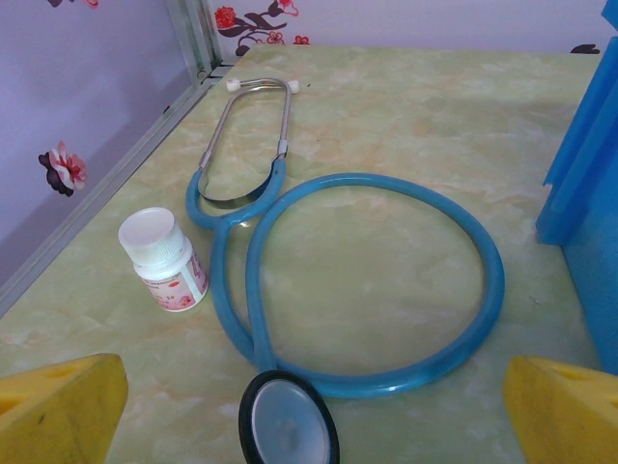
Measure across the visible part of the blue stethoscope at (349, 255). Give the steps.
Physical size ≈ 15.2 cm
Opposite edges: (211, 288), (480, 225)
Size in pixels = √((480 − 211)² + (288 − 225)²) = 276 px
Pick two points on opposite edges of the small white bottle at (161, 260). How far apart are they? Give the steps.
Physical size ≈ 2.7 cm
Opposite edges: (137, 274), (190, 245)
Size in pixels = √((190 − 137)² + (274 − 245)²) = 60 px
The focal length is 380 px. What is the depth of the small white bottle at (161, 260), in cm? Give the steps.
Depth = focal length × physical size ÷ size in pixels = 380 × 2.7 ÷ 60 = 17.1 cm
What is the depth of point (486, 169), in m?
0.25
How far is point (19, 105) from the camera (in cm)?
27.4
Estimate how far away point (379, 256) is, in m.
0.21
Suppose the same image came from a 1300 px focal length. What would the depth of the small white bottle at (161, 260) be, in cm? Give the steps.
Depth = focal length × physical size ÷ size in pixels = 1300 × 2.7 ÷ 60 = 58.5 cm
